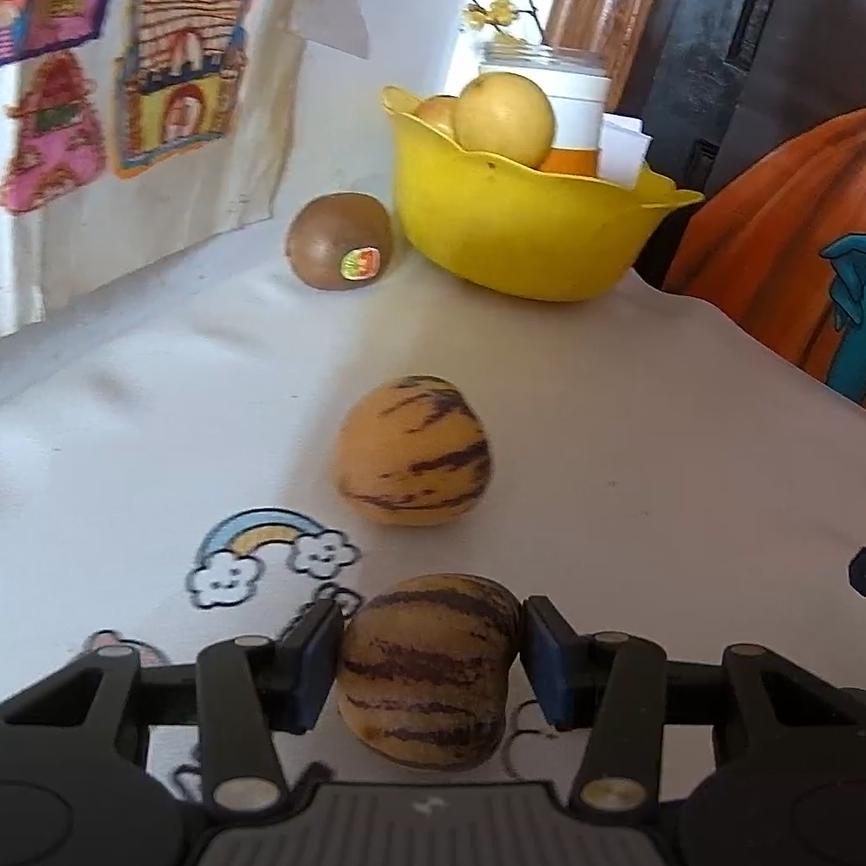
3.9 cm: is the striped fruit near (x=412, y=453) wider than that? (Y/N)

Y

Range to the orange skirt near (x=772, y=225)? No need to be exact. Reply in plain English.

It's 61 cm away.

Which one is closer up, the striped fruit near (x=412, y=453) or the yellow bowl near (x=524, y=233)? Reply in plain English.

The closer one is the striped fruit.

